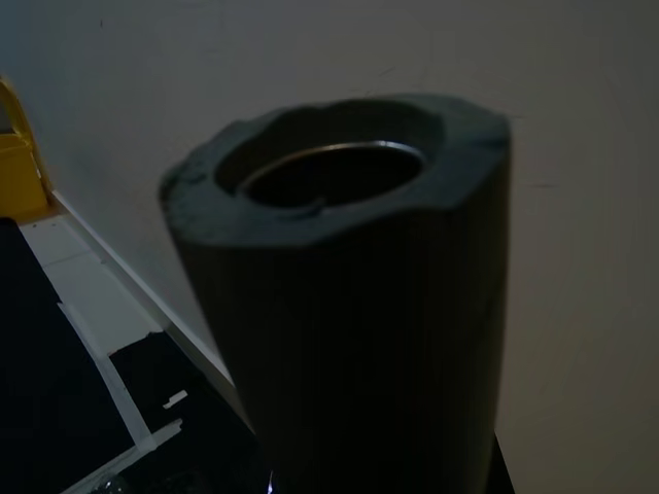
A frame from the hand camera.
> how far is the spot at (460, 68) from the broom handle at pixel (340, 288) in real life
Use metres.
0.254 m
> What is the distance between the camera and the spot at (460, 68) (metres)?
0.271 m
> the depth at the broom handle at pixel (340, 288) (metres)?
0.063 m
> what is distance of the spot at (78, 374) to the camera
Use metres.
0.907 m
